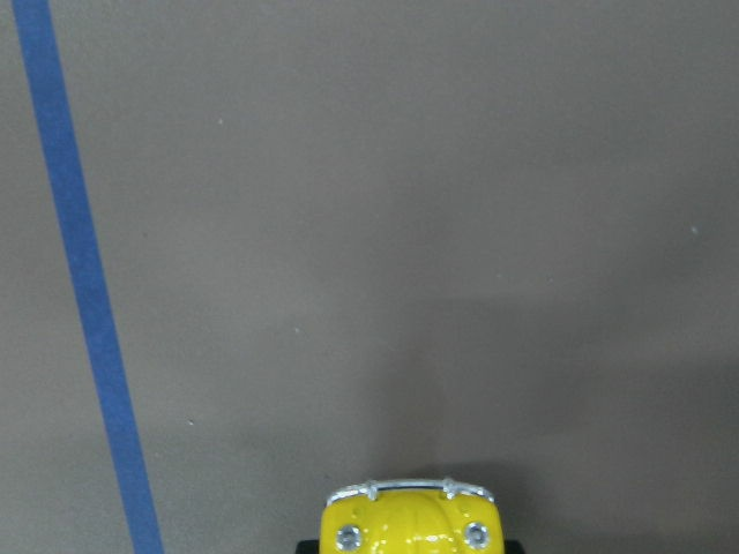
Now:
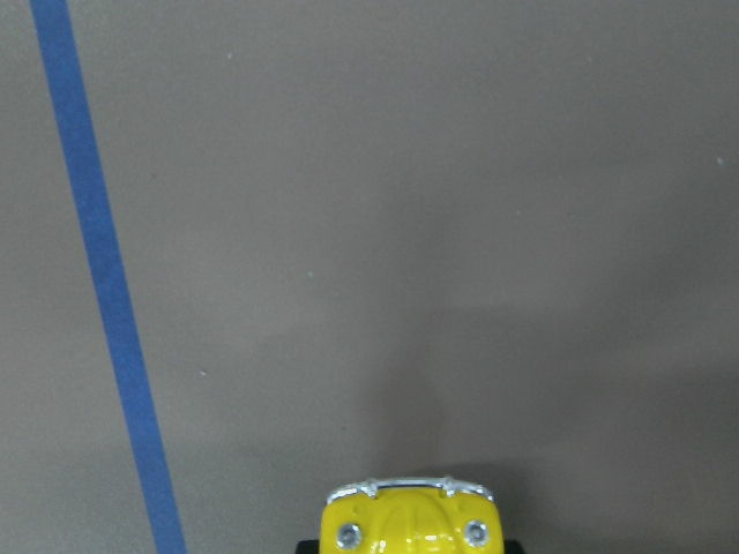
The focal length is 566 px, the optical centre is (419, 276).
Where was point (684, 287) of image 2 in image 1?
[658, 351]
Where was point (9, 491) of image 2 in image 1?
out of view
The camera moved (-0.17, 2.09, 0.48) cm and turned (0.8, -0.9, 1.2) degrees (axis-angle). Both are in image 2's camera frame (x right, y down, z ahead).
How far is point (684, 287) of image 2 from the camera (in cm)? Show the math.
In image 1: (658, 351)
Lens distortion: small
Without the rotation = (658, 351) rotated by (-0.8, 0.9, -1.2) degrees = (671, 354)
Disparity in y = 354 - 287 = 67 px
Pixels from centre = 354 - 276 = 78 px
Depth = (focal length * move down - pixels from centre * move ahead) / disparity = (566 * 2.09 - 78 * 0.48) / 67 = (1182.94 - 37.44) / 67 = 1145.5 / 67 = 17.1 cm
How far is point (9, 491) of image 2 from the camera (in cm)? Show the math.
In image 1: out of view, so can't triangulate
Depth by eye: about 19.3 cm
